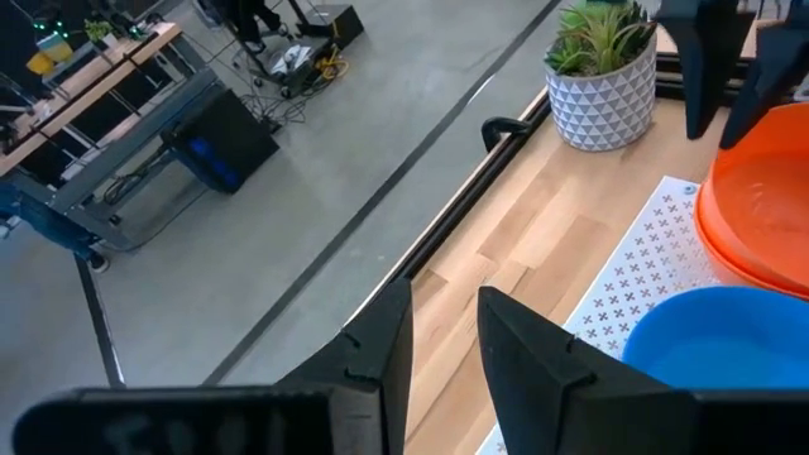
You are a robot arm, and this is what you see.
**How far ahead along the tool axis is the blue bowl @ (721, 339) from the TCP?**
The forward offset of the blue bowl @ (721, 339) from the gripper's fingertips along the approach axis is 11.5 centimetres.

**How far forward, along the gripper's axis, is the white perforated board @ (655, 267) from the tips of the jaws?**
The forward offset of the white perforated board @ (655, 267) from the gripper's fingertips along the approach axis is 18.8 centimetres.

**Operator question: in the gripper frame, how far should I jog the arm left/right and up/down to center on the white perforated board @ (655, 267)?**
To line the gripper up with the white perforated board @ (655, 267) in its own frame, it should move 17.9 centimetres right and 7.7 centimetres down.

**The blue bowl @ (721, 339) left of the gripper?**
no

